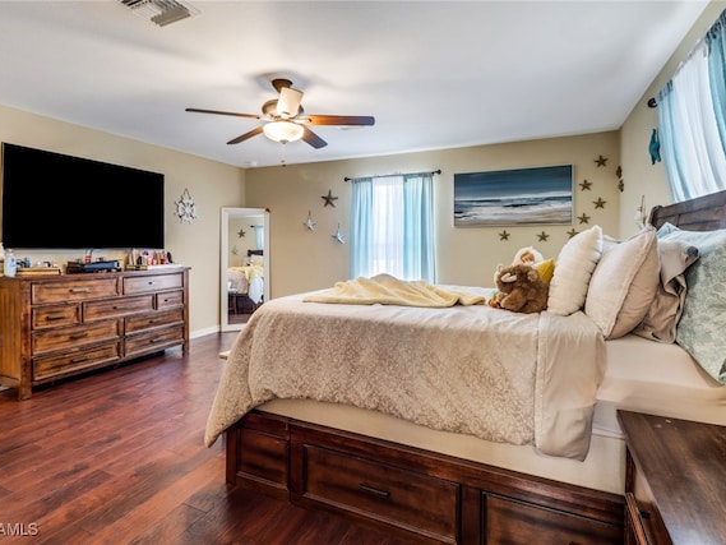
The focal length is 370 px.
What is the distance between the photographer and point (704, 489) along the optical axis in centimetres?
78

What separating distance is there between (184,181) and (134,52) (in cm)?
263

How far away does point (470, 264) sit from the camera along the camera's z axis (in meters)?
4.59

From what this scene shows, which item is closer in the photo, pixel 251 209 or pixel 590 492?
pixel 590 492

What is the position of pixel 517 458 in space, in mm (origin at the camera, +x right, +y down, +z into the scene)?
(570, 688, 1377)

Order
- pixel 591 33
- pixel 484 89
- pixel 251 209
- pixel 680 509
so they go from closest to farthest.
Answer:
pixel 680 509 < pixel 591 33 < pixel 484 89 < pixel 251 209

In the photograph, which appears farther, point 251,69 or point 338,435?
point 251,69

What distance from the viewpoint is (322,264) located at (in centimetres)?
539

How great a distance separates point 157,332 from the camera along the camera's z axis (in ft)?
13.3

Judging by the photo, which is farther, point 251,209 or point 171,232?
point 251,209

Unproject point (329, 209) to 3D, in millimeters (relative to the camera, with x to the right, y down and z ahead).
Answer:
(-478, -897, 5303)

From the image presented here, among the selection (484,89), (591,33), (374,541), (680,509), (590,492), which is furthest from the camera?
(484,89)

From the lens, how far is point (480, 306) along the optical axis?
1.95 m

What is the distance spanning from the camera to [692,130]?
2.14 m

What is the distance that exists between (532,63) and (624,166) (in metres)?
1.96

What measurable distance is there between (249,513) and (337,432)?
0.57 m

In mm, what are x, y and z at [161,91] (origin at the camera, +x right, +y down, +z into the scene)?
(-1610, -1446, 2937)

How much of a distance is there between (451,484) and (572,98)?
125 inches

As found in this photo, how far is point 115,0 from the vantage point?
1882 mm

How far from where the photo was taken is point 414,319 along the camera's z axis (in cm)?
162

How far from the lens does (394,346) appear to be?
158 centimetres

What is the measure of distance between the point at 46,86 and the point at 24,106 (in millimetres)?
643

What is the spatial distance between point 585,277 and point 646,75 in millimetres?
2150
